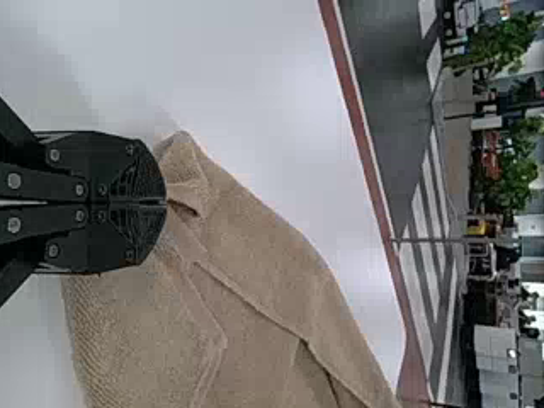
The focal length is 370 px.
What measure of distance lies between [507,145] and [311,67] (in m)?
12.683

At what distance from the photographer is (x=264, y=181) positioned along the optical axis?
423 millimetres

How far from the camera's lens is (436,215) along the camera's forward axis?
227.44 inches

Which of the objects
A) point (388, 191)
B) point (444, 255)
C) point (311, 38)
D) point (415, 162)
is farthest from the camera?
point (444, 255)

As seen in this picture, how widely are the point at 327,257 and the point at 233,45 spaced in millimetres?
320

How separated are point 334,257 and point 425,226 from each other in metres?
4.996

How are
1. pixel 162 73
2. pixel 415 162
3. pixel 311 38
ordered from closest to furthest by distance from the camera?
pixel 162 73
pixel 311 38
pixel 415 162

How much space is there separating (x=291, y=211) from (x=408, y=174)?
171.22 inches

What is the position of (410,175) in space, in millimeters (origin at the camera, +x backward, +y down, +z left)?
(-4520, -351, -1734)

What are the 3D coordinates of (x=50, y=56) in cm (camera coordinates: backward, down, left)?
(-23.8, -9.4, 14.1)

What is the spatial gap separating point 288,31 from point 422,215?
16.116ft

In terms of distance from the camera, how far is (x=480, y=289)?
8482 mm

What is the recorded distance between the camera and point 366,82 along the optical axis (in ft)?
10.719

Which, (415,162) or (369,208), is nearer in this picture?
(369,208)

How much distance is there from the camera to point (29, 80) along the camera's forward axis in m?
0.229

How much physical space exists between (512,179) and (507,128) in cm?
257.3

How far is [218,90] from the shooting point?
0.363 meters

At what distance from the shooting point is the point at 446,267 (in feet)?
20.667

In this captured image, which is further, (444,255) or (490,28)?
(490,28)

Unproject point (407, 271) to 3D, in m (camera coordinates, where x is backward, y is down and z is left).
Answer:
(-4.149, 0.770, -1.552)

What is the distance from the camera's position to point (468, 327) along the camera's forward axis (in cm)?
749.2

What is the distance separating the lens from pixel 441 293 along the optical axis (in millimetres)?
5759

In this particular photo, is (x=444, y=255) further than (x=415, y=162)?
Yes
